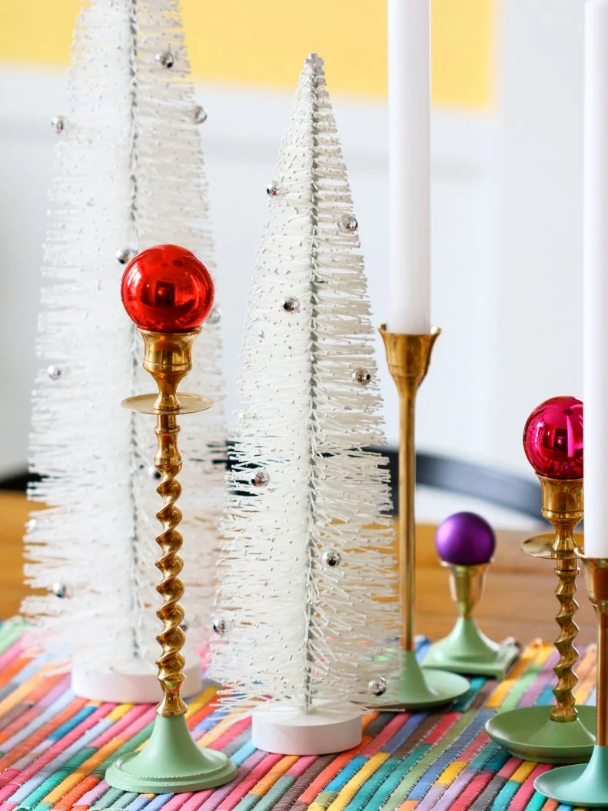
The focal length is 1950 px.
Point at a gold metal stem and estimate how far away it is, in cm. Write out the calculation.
Position in the image: (167, 463)
Edge pixels: (167, 334), (171, 713)
Apparent size = √((171 - 167)² + (713 - 334)²) = 379 px
Actual size ≈ 19.2 cm
Depth = focal length × actual size / apparent size = 1950 × 19.2 / 379 = 98.8 cm
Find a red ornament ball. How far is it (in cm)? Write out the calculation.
Position in the image: (167, 290)
Edge pixels: (122, 276), (212, 304)
Apparent size = √((212 - 122)² + (304 - 276)²) = 94 px
Actual size ≈ 4.6 cm
Depth = focal length × actual size / apparent size = 1950 × 4.6 / 94 = 95.4 cm
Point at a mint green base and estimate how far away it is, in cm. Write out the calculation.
Position in the image: (171, 762)
Edge pixels: (107, 770), (228, 759)
Apparent size = √((228 - 107)² + (770 - 759)²) = 121 px
Actual size ≈ 6.2 cm
Depth = focal length × actual size / apparent size = 1950 × 6.2 / 121 = 99.9 cm
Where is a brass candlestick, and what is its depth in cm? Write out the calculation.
Position in the image: (171, 367)
Edge pixels: (166, 246), (171, 789)
Apparent size = √((171 - 166)² + (789 - 246)²) = 543 px
Actual size ≈ 27.3 cm
Depth = focal length × actual size / apparent size = 1950 × 27.3 / 543 = 98.0 cm
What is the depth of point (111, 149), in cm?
115.1
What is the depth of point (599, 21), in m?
0.893
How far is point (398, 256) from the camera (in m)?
1.104
